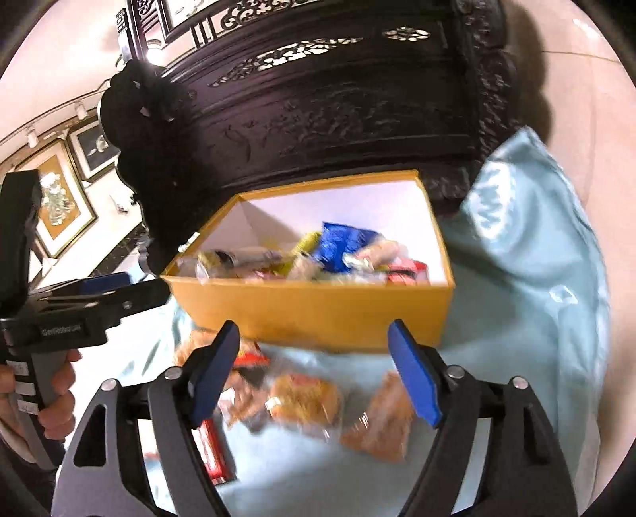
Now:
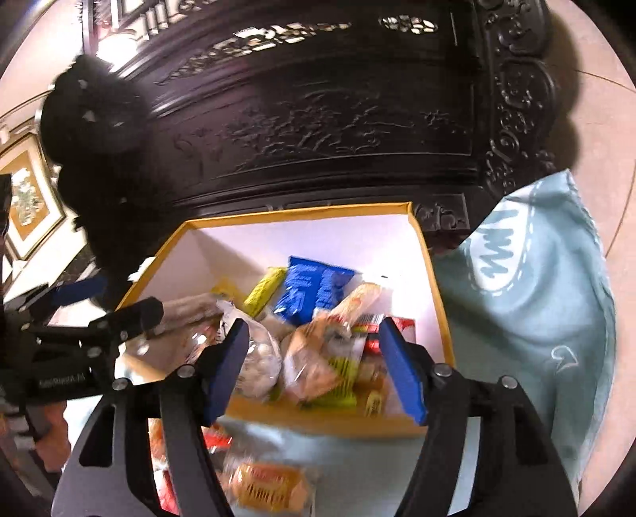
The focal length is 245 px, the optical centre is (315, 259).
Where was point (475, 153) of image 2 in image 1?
[471, 133]
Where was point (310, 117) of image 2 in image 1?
[337, 111]
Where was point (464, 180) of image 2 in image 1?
[464, 157]
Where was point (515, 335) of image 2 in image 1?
[513, 273]
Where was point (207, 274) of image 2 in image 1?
[252, 241]
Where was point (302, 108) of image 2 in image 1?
[330, 104]
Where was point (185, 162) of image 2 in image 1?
[234, 149]
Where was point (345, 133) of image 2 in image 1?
[365, 122]
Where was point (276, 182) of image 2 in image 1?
[311, 164]
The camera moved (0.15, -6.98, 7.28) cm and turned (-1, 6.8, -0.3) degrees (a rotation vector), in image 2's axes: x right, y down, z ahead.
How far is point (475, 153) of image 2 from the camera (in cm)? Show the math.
In image 1: (471, 133)
Lens distortion: too large to triangulate
Depth by eye ≈ 27.3 cm
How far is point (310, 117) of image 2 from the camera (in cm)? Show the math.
In image 1: (337, 111)
Lens distortion: too large to triangulate
Depth by eye ≈ 28.1 cm
